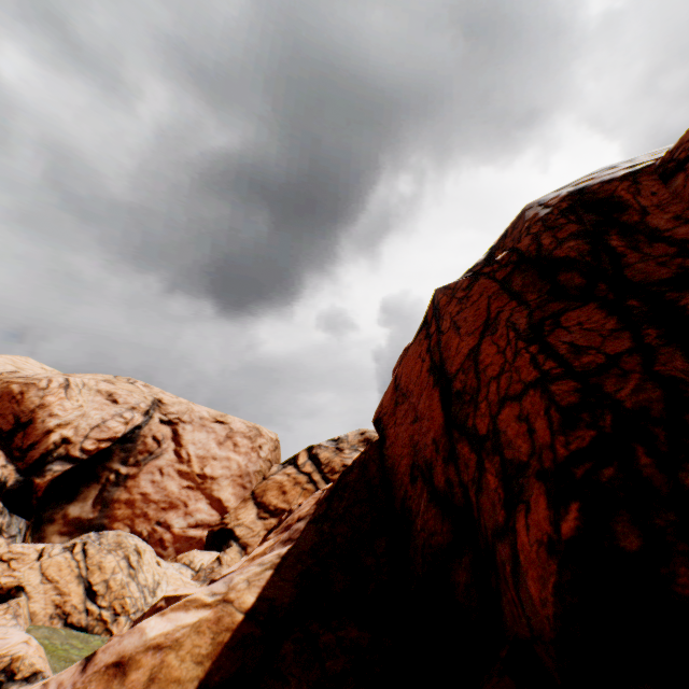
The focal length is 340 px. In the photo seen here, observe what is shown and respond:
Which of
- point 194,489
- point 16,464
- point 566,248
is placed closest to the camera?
point 566,248

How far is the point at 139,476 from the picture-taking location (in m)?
32.6

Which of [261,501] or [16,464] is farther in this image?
[261,501]

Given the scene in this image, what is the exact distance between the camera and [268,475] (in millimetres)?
38969

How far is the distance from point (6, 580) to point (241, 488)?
2035 cm

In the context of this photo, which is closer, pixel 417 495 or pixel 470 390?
pixel 470 390

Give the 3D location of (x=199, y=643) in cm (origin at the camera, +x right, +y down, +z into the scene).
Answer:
(-306, 631, 728)

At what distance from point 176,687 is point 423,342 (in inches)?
429

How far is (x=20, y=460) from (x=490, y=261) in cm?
3615

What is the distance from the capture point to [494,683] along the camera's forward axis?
15.5 feet

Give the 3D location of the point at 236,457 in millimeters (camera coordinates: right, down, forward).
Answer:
(-12072, 12552, 38438)

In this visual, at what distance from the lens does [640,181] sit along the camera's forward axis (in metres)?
8.62

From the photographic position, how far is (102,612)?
18109 mm

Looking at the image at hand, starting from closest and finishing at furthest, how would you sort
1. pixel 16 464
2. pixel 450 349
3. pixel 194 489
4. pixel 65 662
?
1. pixel 450 349
2. pixel 65 662
3. pixel 16 464
4. pixel 194 489

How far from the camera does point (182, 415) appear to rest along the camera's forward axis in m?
38.0

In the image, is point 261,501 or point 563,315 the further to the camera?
point 261,501

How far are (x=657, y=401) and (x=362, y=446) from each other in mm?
39863

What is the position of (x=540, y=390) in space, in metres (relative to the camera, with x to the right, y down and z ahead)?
(3.44, 0.80, 6.03)

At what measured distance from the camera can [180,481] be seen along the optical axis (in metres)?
33.9

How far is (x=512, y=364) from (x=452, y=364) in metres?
2.56

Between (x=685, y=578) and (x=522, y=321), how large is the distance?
16.0ft

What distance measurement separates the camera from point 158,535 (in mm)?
30797

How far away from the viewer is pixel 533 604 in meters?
4.88
